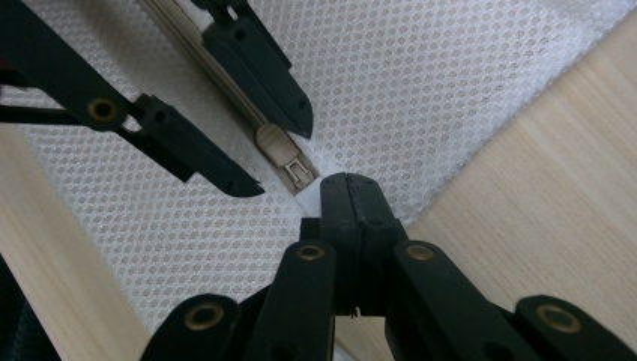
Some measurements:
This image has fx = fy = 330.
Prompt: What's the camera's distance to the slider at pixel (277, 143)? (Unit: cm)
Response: The slider at pixel (277, 143) sits about 12.4 centimeters away.

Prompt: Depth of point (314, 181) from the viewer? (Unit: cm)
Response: 12.2 centimeters.

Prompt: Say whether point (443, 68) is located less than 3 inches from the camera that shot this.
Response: No

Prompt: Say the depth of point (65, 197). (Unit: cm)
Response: Estimated at 13.3 centimeters.

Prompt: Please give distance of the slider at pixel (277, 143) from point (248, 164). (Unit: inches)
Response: Just about 0.5 inches.

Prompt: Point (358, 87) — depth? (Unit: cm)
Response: Depth: 12.5 centimeters.

